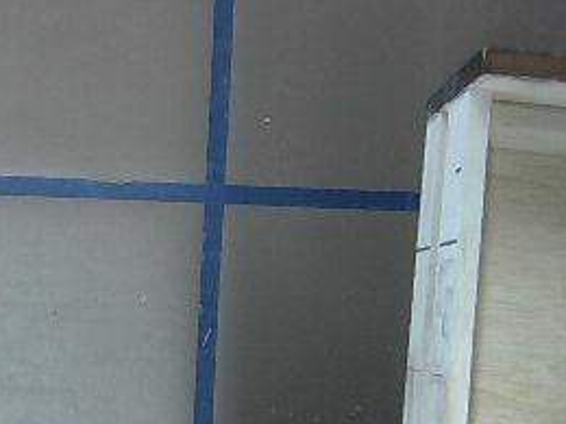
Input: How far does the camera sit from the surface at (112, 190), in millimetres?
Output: 509 millimetres
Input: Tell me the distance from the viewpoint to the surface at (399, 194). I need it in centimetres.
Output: 52.4 centimetres
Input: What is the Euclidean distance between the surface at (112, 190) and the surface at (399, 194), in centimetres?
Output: 14.5 centimetres
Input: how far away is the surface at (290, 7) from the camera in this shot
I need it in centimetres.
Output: 51.4 centimetres
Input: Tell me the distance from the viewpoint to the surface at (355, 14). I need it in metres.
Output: 0.518 metres
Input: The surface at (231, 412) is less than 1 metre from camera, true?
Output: yes
